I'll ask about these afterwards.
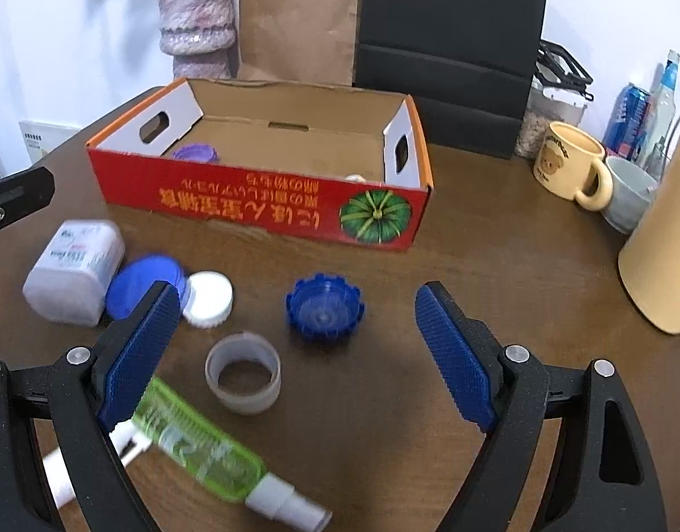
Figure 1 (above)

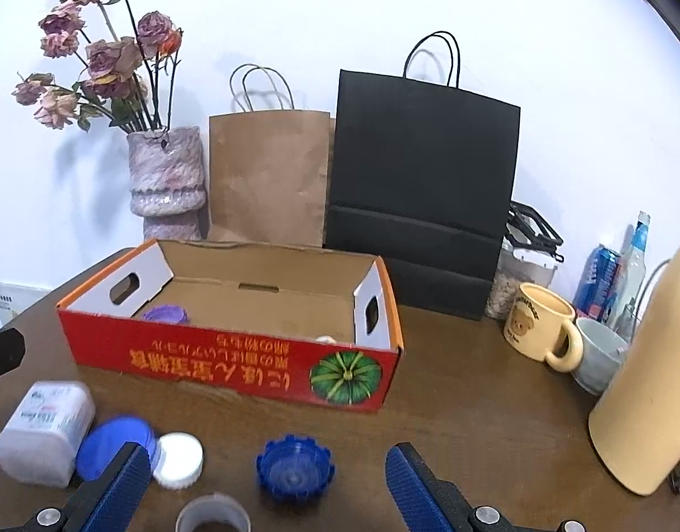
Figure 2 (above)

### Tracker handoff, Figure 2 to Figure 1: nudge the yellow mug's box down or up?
up

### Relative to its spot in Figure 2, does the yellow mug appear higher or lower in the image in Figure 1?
higher

